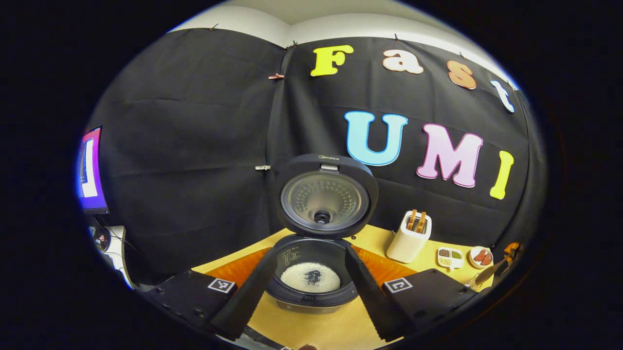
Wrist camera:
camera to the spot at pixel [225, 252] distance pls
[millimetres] 790
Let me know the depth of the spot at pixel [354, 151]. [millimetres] 757
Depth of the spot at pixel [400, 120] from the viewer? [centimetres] 61.0
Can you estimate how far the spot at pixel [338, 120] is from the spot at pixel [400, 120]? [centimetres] 33.0
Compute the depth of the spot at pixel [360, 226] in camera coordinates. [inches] 13.8
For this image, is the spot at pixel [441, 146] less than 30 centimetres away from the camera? no
